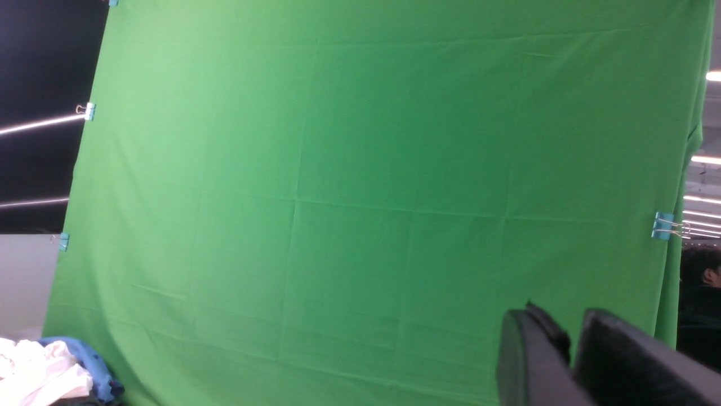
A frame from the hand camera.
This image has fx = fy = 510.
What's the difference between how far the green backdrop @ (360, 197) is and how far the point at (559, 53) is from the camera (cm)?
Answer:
I'd say 9.7 centimeters.
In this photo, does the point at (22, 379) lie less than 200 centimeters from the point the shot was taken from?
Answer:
yep
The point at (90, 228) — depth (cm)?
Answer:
The point at (90, 228) sits about 93.9 centimeters away.
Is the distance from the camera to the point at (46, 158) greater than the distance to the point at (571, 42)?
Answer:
yep
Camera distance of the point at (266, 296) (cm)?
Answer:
That's 74.7 centimeters.
